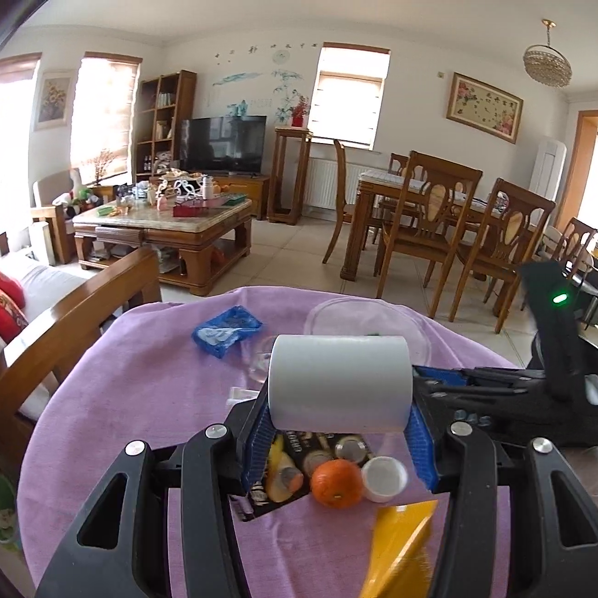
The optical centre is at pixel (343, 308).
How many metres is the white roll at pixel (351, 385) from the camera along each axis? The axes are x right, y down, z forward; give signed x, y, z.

(0.004, 0.027, 0.096)

